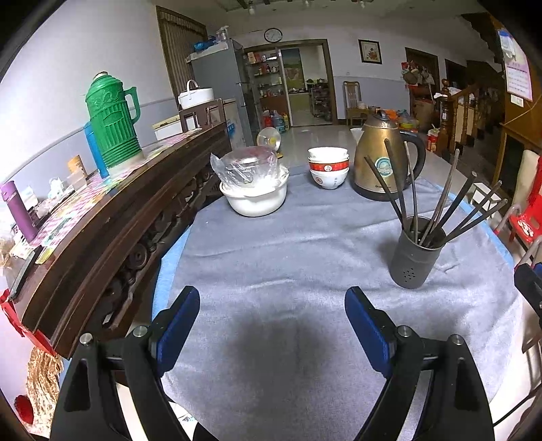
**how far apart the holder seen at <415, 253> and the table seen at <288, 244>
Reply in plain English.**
Estimated: 25.4 cm.

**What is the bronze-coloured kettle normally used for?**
It is used for boiling water.

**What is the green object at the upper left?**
A green jug with a handle

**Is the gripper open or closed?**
Open

